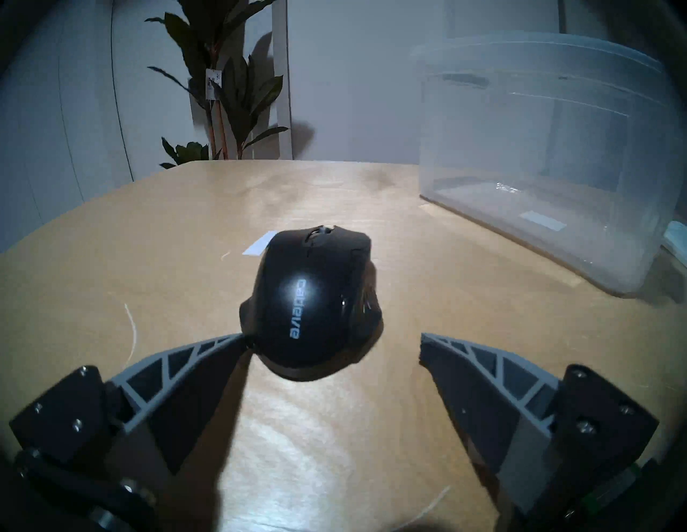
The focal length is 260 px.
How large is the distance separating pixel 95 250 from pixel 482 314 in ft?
1.073

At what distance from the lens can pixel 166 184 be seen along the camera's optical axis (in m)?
0.404

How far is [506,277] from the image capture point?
0.173 m

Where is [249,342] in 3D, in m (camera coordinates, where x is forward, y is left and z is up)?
(0.108, 0.038, -0.033)

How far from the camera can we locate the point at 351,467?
0.080m

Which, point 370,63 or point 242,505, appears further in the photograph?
point 370,63

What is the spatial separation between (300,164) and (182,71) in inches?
59.13

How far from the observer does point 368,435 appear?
90 mm

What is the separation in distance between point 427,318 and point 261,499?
11.2 centimetres

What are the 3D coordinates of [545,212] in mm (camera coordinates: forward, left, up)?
(185, -162, 41)

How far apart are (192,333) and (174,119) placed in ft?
6.273

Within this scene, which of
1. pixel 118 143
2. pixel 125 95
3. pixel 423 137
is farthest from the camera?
pixel 118 143

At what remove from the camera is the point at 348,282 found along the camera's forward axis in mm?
113

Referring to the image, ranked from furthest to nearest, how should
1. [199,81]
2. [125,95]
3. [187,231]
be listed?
1. [125,95]
2. [199,81]
3. [187,231]

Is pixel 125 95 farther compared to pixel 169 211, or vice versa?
pixel 125 95

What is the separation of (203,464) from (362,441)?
0.057m

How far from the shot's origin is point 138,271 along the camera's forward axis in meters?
0.184

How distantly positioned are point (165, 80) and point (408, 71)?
1431 millimetres

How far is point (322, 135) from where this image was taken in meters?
1.410

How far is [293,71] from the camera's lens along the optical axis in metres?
1.265

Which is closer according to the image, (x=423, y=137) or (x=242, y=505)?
(x=242, y=505)

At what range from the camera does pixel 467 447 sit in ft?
0.275

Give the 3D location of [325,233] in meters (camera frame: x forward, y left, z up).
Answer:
(0.138, 0.007, 0.016)
